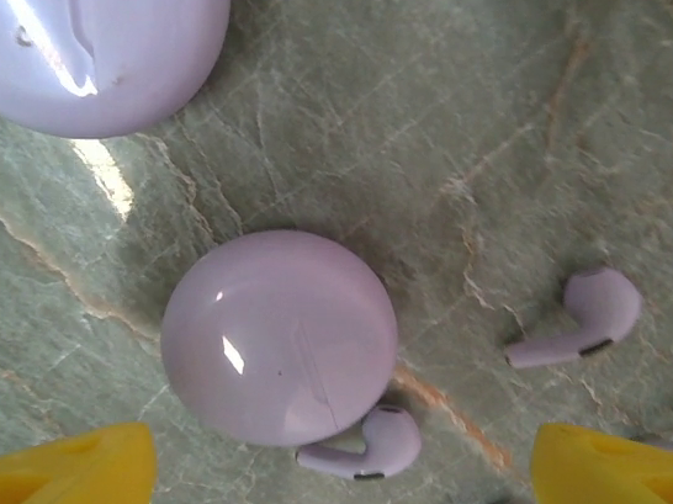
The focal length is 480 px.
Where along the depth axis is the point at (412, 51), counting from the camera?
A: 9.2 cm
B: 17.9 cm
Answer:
A
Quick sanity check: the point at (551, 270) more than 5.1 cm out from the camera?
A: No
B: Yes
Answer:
B
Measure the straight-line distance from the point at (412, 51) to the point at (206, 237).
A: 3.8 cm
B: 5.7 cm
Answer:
B
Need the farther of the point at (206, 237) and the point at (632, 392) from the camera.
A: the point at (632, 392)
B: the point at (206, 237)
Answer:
A
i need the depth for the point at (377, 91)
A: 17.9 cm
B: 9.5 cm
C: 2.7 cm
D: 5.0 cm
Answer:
B
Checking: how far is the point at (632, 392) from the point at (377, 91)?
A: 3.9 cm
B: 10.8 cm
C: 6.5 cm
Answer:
B
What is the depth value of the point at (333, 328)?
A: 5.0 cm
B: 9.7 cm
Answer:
B
